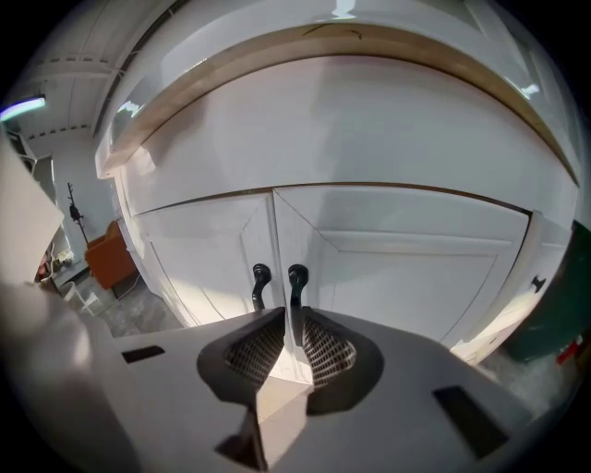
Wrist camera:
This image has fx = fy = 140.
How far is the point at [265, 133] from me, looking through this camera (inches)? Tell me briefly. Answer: The depth is 2.9 inches.
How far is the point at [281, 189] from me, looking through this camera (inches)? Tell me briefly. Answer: 3.4 inches, roughly.
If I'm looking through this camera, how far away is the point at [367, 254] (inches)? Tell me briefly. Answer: It's 3.6 inches away.
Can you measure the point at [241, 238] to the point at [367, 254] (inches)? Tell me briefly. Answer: Close to 3.9 inches.
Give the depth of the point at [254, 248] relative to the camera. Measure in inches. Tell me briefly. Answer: About 4.4 inches from the camera.
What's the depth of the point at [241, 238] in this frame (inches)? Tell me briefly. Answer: The point at [241, 238] sits about 4.4 inches away.
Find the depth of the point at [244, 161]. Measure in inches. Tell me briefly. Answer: Somewhere near 3.3 inches.
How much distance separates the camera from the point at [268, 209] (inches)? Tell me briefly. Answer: Roughly 3.7 inches.
